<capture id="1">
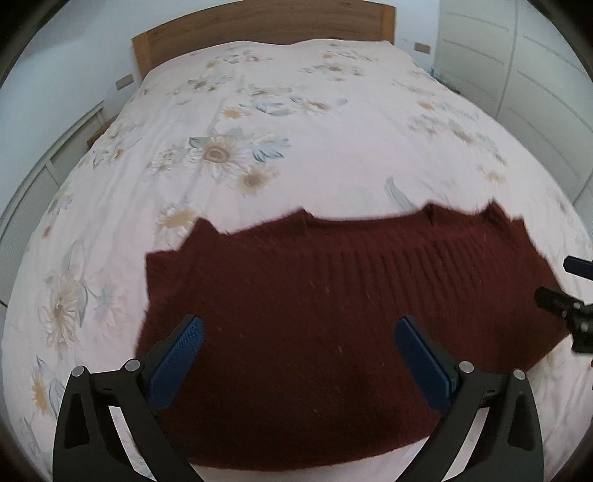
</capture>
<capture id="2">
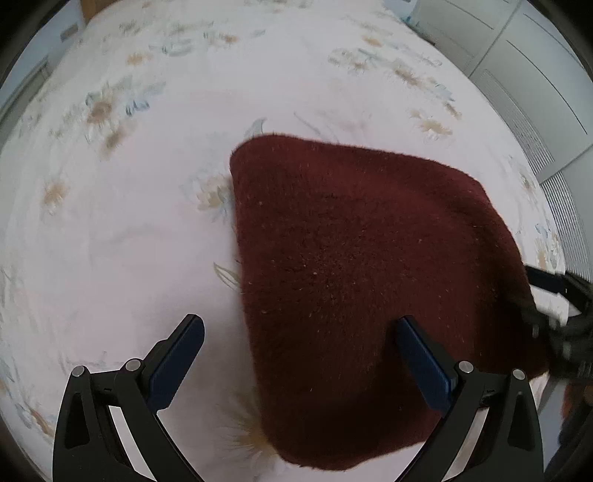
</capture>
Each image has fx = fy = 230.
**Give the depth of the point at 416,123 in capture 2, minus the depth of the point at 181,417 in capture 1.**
153 mm

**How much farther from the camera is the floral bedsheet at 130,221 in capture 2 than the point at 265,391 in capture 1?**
40 mm

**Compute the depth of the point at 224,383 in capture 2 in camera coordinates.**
About 152 mm

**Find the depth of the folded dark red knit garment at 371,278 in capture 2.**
About 121 mm

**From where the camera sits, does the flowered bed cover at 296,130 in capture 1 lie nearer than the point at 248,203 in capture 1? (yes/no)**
No

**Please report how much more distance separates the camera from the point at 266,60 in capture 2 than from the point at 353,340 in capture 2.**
About 162 mm

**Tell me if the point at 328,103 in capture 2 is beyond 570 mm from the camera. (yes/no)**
No

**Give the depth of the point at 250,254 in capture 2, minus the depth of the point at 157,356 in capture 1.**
63 mm

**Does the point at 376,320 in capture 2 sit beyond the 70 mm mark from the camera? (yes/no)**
Yes

